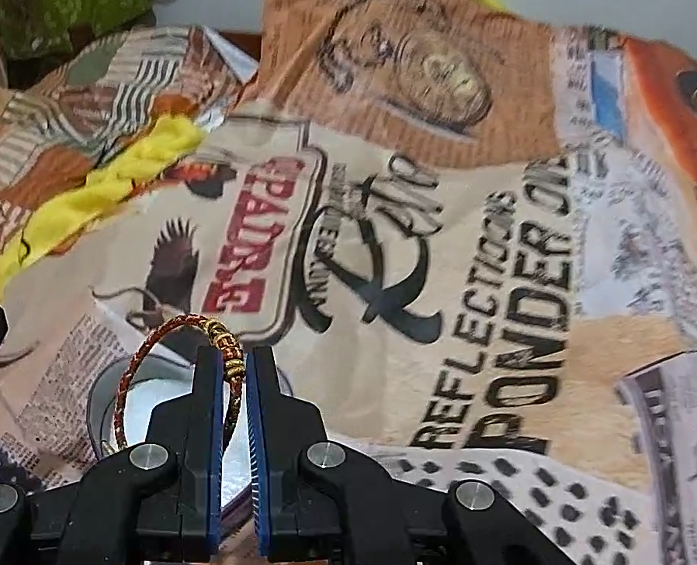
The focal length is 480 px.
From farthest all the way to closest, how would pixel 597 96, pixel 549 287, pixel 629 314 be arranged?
1. pixel 597 96
2. pixel 549 287
3. pixel 629 314

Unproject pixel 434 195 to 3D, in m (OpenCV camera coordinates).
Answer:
(0.074, -0.071, 0.400)

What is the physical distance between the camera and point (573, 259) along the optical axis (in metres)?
0.31

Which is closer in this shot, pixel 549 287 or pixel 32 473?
pixel 32 473

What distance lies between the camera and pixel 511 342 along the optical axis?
0.886 feet

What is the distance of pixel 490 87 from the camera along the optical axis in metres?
0.55

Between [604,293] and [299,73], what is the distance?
38.8 cm

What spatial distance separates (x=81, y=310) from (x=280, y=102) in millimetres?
328

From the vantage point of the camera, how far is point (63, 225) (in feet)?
1.32

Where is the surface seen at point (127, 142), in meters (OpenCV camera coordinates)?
(-0.386, -0.251, 0.761)

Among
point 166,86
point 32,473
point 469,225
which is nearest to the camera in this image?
point 32,473

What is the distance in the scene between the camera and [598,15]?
3.509 ft

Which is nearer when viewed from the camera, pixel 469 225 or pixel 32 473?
pixel 32 473

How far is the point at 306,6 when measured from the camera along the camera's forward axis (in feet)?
1.71

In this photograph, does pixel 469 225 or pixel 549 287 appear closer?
pixel 549 287

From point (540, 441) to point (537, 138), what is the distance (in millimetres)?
411

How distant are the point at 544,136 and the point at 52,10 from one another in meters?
1.41

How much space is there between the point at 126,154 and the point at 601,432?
52.9 centimetres

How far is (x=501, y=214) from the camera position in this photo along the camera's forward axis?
329 mm

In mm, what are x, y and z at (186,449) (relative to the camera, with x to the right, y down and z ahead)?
(-28, 32, 81)

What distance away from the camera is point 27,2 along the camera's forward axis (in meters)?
1.06

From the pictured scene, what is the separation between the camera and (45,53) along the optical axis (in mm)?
1227

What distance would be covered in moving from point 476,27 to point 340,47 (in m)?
0.24
